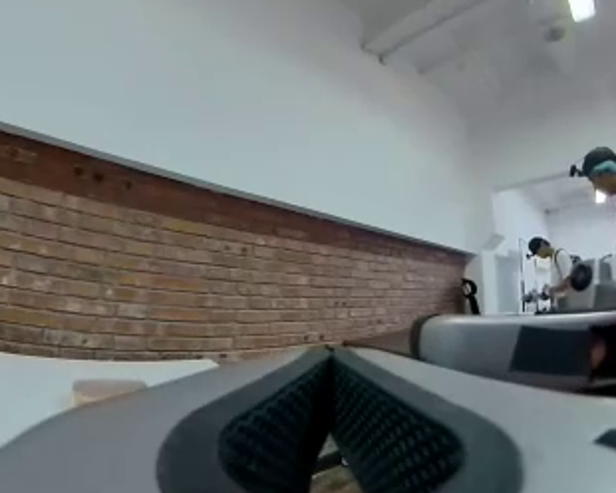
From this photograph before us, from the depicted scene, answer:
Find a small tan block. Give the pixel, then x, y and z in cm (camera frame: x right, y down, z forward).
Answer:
[104, 390], at (-47.2, 34.7, 61.7)

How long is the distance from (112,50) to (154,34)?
0.204 metres

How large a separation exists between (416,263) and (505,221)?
178.6 centimetres

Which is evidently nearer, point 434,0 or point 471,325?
point 471,325

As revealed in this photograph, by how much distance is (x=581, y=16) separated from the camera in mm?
1341

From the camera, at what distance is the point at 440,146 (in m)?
2.614

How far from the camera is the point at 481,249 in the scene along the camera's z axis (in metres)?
2.932

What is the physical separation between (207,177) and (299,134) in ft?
1.901

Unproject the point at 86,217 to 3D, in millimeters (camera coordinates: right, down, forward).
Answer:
(-821, -84, 984)

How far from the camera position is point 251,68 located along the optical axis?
1324 millimetres

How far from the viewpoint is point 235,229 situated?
1.381 metres

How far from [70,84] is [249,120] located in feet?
2.473

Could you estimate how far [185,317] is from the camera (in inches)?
47.39

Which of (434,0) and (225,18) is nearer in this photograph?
(225,18)

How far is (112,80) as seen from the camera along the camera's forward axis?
3.003 ft

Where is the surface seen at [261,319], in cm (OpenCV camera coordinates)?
(-22.2, 34.7, 143.0)

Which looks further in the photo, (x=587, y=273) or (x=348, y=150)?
(x=348, y=150)

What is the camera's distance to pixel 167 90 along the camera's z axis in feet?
3.471
